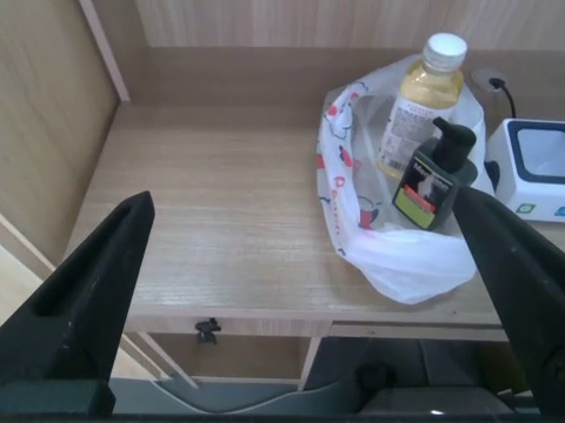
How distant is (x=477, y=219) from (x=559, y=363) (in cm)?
4.6

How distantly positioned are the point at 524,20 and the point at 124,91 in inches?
25.58

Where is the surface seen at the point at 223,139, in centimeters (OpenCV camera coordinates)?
(-8.6, -10.2, 56.1)

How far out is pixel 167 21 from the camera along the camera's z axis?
0.648 meters

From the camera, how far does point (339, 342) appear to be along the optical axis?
3.630 ft

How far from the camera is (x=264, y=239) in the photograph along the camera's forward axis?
0.469 m

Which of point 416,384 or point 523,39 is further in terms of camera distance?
point 416,384

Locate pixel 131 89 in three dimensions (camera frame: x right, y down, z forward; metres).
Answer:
(-0.235, -0.188, 0.602)

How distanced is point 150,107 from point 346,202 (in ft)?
1.195

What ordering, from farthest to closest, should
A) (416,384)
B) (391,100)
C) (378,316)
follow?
(416,384) → (391,100) → (378,316)

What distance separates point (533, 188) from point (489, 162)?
74mm

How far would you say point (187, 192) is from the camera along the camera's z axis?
0.505m

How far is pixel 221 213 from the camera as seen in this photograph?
48.8 cm

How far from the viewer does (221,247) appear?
46.0 cm

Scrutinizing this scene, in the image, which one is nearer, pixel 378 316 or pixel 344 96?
pixel 378 316

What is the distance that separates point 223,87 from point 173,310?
14.58 inches

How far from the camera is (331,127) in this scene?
20.34 inches

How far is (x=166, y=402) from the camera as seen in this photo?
1.003 m

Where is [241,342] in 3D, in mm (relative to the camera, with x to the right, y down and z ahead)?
(-104, 334, 984)

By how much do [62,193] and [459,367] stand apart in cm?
106.3

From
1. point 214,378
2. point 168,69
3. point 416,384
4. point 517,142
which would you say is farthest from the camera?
point 416,384

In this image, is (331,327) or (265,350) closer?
(331,327)

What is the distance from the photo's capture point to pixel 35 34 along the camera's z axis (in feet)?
1.360
